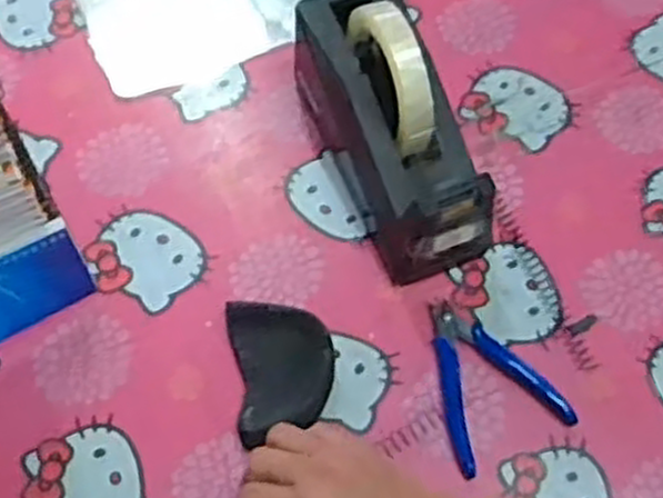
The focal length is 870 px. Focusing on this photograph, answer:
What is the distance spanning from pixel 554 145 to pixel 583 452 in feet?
0.803

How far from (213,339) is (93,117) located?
0.212 metres

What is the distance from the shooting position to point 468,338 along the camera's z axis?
61.2 cm

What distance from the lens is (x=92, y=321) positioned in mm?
614

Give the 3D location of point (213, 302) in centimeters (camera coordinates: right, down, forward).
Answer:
(-8.4, 3.9, 62.5)

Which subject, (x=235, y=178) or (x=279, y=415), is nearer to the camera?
(x=279, y=415)

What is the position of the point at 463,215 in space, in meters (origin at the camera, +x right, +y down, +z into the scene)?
(0.087, -0.022, 0.575)

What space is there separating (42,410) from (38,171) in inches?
7.40

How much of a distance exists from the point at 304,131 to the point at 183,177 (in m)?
0.101

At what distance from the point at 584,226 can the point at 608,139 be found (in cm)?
8.0

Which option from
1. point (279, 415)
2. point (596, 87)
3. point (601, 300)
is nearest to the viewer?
point (279, 415)

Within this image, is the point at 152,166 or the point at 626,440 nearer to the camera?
the point at 626,440

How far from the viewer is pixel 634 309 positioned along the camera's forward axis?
2.096 ft

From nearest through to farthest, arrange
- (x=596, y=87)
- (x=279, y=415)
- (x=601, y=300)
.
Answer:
(x=279, y=415) → (x=601, y=300) → (x=596, y=87)

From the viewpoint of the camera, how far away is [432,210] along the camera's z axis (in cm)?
56.9

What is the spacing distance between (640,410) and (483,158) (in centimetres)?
22.3

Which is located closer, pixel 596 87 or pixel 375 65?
pixel 375 65

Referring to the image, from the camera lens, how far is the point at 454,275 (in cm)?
64.2

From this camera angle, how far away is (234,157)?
678 millimetres

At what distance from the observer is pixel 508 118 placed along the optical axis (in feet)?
2.312

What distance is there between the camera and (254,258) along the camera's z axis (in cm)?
64.0

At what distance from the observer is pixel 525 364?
60.8cm

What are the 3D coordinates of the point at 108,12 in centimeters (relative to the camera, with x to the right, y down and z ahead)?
(-19.0, -20.1, 74.4)
